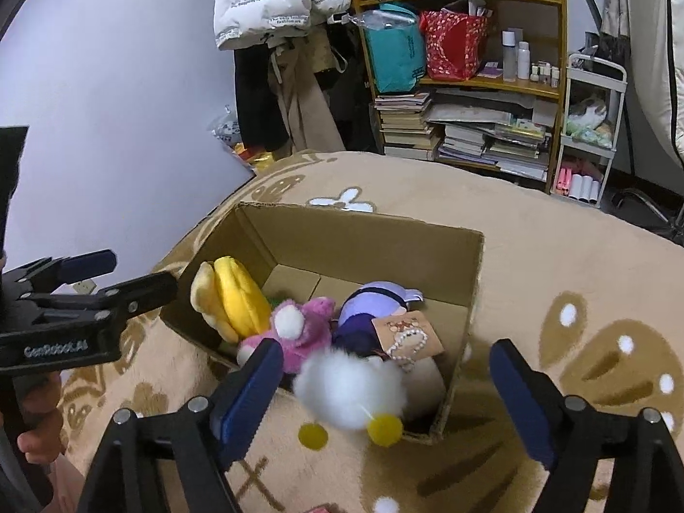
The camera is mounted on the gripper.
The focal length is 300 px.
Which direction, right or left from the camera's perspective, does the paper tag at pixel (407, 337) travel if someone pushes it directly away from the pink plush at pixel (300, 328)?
Right.
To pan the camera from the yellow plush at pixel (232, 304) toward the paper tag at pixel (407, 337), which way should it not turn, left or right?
Left.
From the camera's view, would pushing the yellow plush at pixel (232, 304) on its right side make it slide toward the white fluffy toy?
No.
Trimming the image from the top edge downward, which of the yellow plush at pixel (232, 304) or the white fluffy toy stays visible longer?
The white fluffy toy.
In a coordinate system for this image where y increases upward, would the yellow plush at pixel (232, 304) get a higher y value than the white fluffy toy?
Yes.
